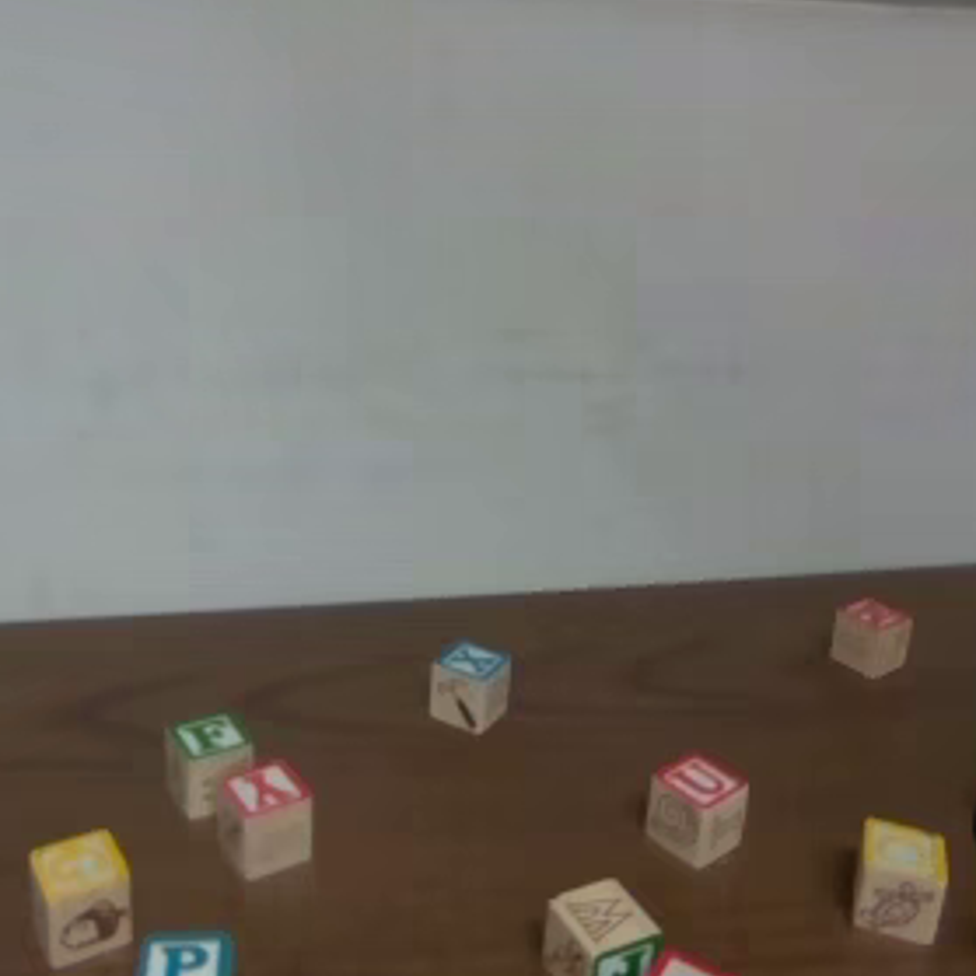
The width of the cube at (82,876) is 3 centimeters.
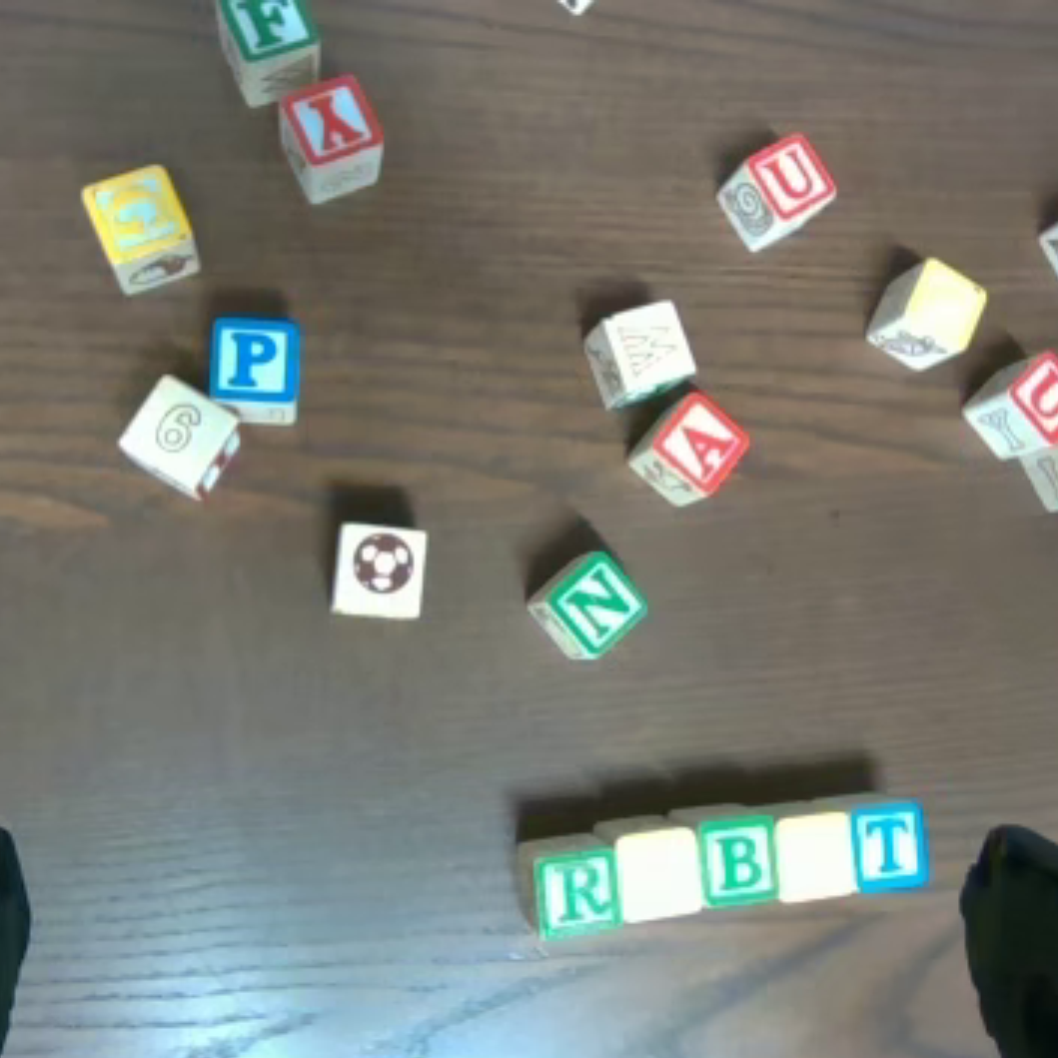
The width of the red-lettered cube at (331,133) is 3 centimeters.
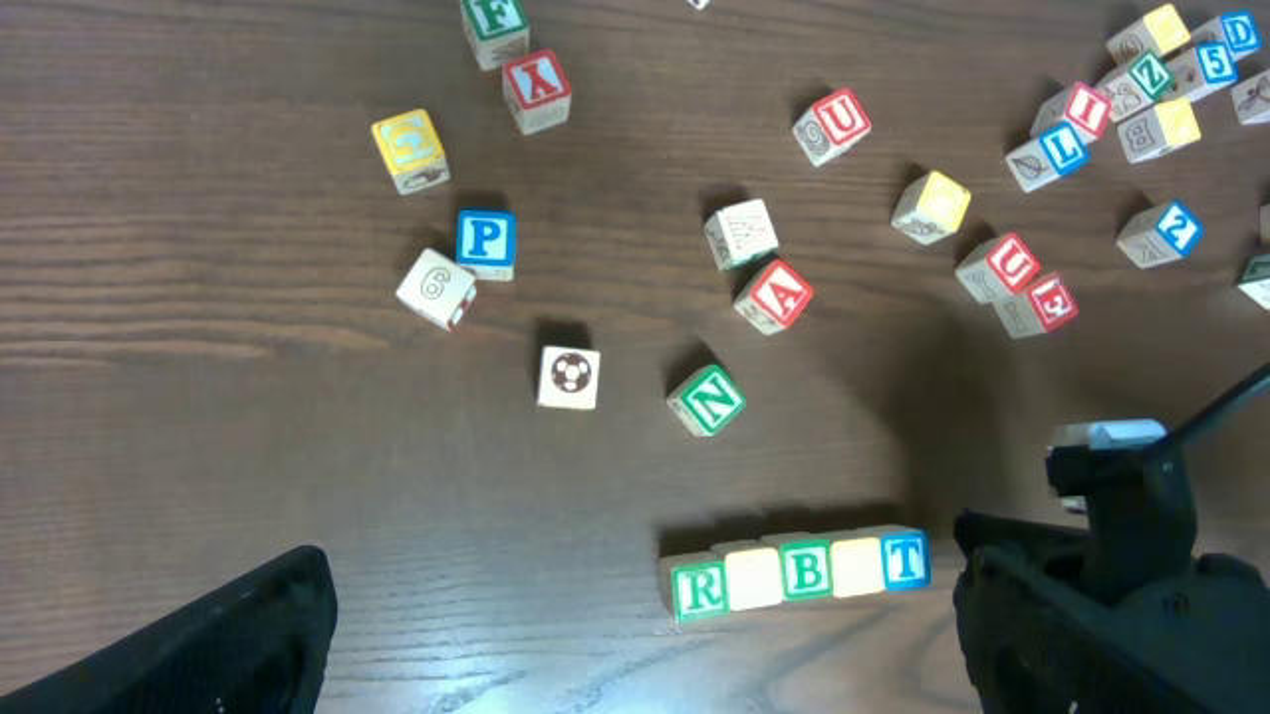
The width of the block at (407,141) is 3 centimeters.
